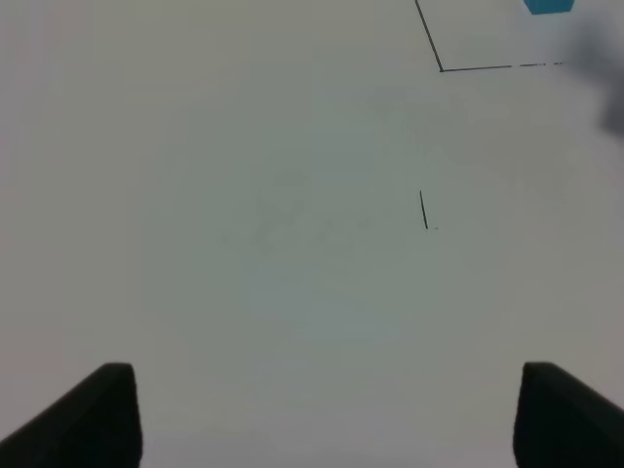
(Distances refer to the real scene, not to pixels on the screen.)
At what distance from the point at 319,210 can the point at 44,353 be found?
8.04 inches

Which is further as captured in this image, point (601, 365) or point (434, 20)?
point (434, 20)

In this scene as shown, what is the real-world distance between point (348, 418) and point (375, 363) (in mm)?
39

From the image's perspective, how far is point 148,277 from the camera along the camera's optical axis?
15.62 inches

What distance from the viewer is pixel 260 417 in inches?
13.44

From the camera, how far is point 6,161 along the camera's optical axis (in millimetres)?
458

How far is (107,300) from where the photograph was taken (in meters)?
0.385

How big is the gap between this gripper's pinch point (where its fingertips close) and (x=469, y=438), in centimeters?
24.5

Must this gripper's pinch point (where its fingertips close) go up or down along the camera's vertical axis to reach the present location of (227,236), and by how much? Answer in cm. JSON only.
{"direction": "up", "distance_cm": 3.1}

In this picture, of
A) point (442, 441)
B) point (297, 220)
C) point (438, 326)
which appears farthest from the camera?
point (297, 220)

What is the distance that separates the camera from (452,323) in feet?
1.255

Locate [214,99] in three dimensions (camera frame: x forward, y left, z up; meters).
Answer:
(0.509, 0.089, 0.118)

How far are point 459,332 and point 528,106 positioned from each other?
240mm

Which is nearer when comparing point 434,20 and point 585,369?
point 585,369

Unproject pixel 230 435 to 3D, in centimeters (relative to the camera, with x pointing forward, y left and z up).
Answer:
(33.5, 4.9, -11.1)

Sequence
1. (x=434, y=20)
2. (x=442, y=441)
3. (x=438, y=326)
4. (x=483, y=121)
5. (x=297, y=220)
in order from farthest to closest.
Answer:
(x=434, y=20)
(x=483, y=121)
(x=297, y=220)
(x=438, y=326)
(x=442, y=441)

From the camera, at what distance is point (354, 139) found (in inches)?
19.08

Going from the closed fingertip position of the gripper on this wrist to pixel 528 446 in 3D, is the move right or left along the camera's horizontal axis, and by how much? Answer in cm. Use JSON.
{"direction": "right", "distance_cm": 3.6}

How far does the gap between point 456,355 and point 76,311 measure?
242 mm

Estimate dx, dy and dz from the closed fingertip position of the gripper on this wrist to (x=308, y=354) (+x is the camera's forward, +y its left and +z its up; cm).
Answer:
(24.2, 0.9, -4.2)

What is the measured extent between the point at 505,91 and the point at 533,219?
0.484 ft

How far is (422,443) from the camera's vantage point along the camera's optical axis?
1.101ft

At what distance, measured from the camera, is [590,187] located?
1.508 ft

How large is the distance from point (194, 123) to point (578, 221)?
0.310 meters

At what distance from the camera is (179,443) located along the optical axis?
331 mm

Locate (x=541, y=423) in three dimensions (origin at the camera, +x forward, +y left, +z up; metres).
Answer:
(0.106, -0.040, -0.033)
